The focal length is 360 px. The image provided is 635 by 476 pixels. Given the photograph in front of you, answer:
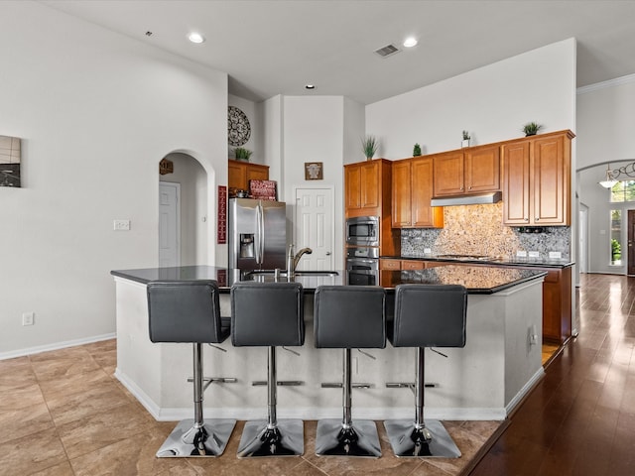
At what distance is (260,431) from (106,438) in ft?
2.98

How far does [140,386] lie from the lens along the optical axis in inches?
104

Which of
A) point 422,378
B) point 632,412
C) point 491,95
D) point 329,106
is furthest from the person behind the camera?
point 329,106

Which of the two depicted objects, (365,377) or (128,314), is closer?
(365,377)

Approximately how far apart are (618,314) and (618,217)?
7110mm

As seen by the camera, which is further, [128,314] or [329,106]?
[329,106]

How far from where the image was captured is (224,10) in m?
3.74

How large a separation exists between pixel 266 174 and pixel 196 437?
464 cm

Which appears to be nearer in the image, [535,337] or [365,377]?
[365,377]

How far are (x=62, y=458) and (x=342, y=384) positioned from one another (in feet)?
5.24

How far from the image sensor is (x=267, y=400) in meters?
2.35

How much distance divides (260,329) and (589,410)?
7.87ft

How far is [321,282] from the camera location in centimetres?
234

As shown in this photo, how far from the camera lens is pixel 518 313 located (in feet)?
8.41

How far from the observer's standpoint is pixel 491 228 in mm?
5023

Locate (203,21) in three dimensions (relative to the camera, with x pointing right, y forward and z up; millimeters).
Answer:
(-1252, 3939, 2389)

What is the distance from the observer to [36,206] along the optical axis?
364 centimetres

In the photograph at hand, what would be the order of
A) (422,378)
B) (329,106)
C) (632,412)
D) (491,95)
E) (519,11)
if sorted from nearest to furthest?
(422,378) → (632,412) → (519,11) → (491,95) → (329,106)

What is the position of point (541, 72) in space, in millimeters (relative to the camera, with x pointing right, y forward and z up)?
(2836, 4531, 2094)

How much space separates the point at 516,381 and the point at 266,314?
1.93 m

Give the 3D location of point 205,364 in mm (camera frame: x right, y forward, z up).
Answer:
(-741, 2373, -840)

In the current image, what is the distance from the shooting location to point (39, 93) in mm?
3664

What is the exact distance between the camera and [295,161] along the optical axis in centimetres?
604
